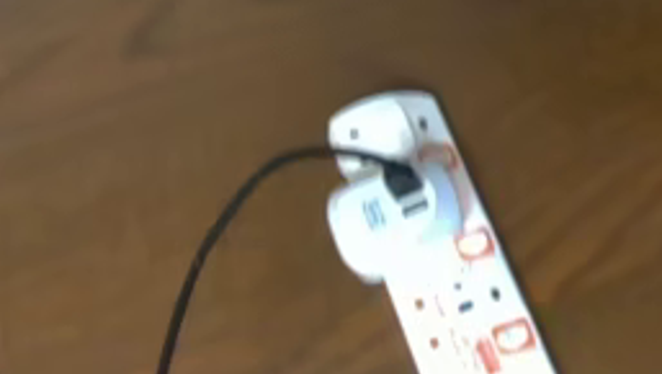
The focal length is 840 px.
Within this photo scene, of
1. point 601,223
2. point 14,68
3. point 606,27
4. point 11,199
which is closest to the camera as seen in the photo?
point 601,223

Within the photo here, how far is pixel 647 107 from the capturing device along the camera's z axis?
50.2cm

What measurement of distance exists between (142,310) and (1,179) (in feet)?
0.46

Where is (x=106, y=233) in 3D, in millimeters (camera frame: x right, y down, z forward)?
(-137, 28, 540)

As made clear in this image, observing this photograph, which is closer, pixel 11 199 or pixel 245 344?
pixel 245 344

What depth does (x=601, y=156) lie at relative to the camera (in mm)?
497

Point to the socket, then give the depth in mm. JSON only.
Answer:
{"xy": [454, 315], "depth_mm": 453}

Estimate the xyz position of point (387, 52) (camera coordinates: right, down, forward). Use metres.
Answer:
(0.039, -0.089, 0.548)

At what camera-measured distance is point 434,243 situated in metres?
0.46

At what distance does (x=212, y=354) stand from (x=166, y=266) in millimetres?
63

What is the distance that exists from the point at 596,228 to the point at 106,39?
0.35 metres

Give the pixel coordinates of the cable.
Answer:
(186, 300)

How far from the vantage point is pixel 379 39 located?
55.2 cm

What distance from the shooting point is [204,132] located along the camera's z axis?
55.3 cm

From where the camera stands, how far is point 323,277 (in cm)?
50.2

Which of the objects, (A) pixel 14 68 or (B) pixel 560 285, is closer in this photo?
(B) pixel 560 285

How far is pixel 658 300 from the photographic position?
1.509 ft

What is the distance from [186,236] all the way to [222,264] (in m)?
0.03

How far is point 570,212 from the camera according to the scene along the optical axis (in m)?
0.49
